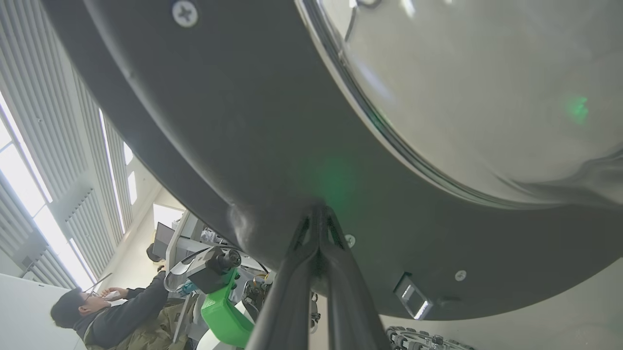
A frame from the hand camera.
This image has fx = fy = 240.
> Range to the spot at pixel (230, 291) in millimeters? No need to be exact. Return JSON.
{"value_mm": 199}
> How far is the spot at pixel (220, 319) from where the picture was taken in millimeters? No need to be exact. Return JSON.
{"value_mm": 186}
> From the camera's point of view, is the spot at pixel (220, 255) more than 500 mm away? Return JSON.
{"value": false}
